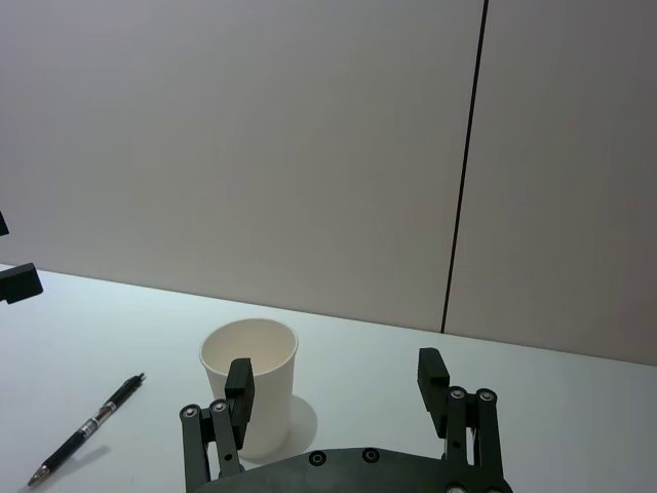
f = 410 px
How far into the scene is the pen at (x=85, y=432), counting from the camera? ~16.3 inches
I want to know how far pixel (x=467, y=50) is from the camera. ~16.9 inches
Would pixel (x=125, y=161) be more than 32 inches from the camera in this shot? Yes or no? No
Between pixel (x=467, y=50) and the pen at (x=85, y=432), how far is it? ~22.3 inches
